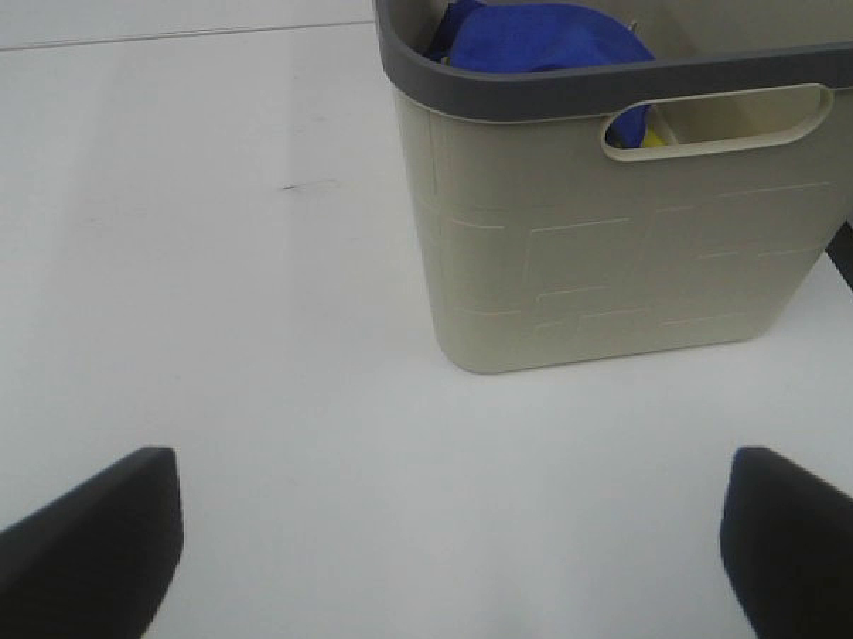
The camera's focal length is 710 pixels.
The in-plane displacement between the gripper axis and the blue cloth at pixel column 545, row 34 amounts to 7.4 centimetres to the right and 7.8 centimetres up.
